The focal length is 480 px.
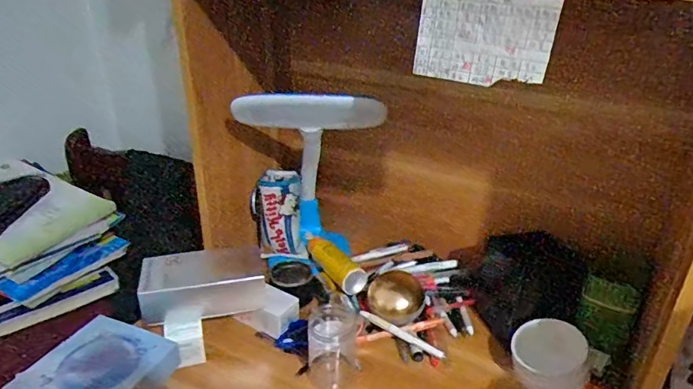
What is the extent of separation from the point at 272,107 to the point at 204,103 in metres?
0.108

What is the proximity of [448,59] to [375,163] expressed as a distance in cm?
40.2

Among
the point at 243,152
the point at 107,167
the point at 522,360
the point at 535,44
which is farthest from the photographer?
the point at 107,167

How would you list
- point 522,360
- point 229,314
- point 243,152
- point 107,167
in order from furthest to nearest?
point 107,167
point 243,152
point 229,314
point 522,360

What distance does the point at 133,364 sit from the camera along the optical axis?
1.891 ft

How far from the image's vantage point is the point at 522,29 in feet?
1.426

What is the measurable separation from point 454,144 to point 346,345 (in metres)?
0.402

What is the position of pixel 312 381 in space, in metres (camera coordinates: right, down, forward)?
(-0.046, 0.253, 0.644)

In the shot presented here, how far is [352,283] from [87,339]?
37.0 centimetres

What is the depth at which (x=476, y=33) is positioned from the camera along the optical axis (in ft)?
1.496

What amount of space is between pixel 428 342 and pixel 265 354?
0.240m

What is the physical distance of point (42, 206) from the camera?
33.53 inches

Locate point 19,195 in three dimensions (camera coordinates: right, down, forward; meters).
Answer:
(-0.670, 0.002, 0.975)

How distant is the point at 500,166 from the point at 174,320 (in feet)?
1.799

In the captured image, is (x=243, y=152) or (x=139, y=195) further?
(x=139, y=195)

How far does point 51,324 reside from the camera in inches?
35.07

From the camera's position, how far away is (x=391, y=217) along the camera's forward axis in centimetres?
90.1

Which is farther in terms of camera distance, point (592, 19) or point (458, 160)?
point (458, 160)

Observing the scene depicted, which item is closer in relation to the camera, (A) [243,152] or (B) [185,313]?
(B) [185,313]

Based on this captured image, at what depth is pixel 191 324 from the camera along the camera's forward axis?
26.04 inches

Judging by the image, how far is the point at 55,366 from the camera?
1.829ft

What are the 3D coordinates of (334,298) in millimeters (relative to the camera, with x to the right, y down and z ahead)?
(-19, 161, 735)

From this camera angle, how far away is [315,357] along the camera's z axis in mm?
652
